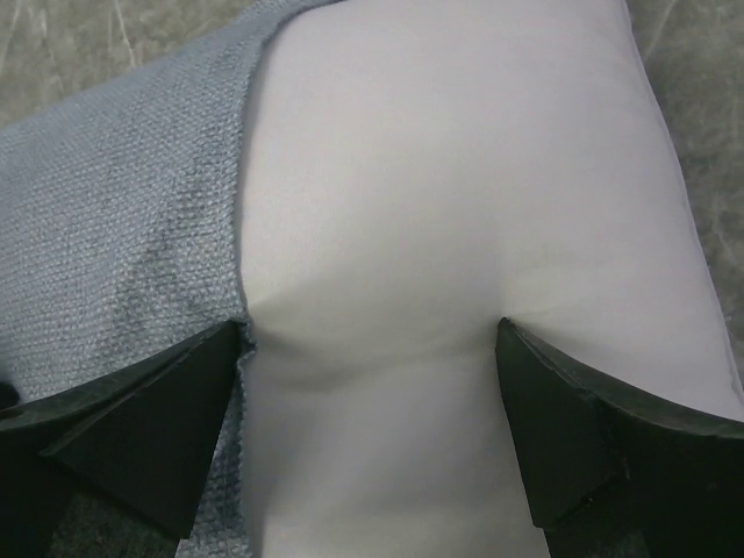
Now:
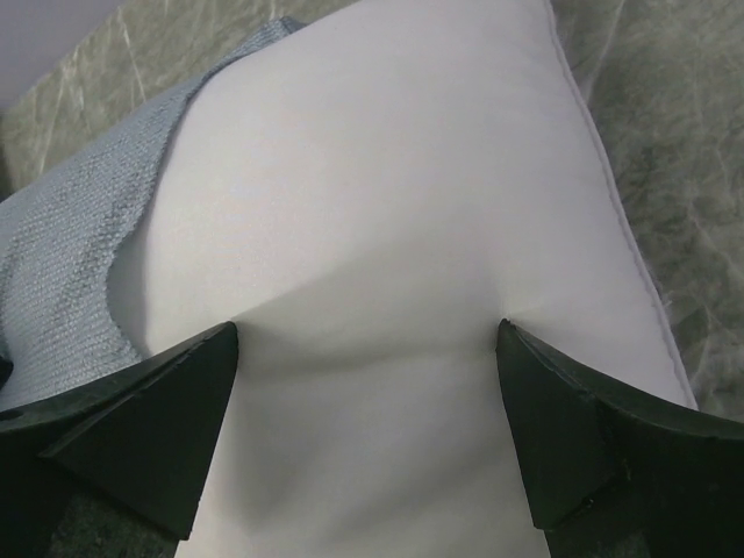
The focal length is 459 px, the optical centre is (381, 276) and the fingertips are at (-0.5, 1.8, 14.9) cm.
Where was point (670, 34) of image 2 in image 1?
[715, 44]
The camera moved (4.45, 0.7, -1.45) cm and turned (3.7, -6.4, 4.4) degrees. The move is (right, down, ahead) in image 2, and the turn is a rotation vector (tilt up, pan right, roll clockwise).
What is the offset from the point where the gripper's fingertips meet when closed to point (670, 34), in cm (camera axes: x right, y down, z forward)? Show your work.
Match in image 1: (715, 44)
Lens distortion: small
With the camera's turn undone = (715, 44) rotated by (-3.7, 6.4, -4.4) degrees = (768, 33)
Disparity in x = 768 - 670 = 98 px
Pixels from centre = 768 - 381 = 387 px
Depth = (focal length · move right - pixels from centre · move ahead) / disparity = (459 · 4.45 - 387 · (-1.45)) / 98 = (2042.55 - (-561.15)) / 98 = 2603.7 / 98 = 26.6 cm
Right of the camera ≈ 17.0 cm
Down from the camera ≈ -14.3 cm
Offset = (right, down, depth) - fingertips = (17.0, -14.3, 26.6) - (-0.5, 1.8, 14.9) = (17.5, -16.1, 11.7) cm
Would closing now pinch that exact spot? no
